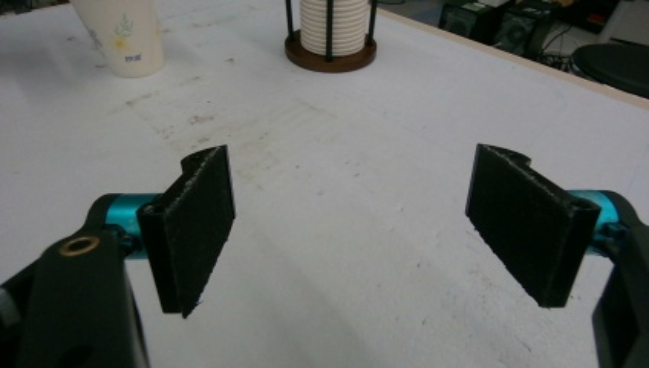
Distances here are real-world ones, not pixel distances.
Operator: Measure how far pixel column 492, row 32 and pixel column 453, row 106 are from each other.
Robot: I get 155.6 cm.
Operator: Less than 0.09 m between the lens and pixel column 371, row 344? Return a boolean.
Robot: false
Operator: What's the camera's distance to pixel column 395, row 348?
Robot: I'd say 16.0 cm.
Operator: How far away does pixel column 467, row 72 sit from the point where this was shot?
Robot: Looks like 36.4 cm.
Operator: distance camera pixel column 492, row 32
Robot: Somewhere near 156.4 cm.
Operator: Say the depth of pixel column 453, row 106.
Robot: The depth is 31.5 cm.
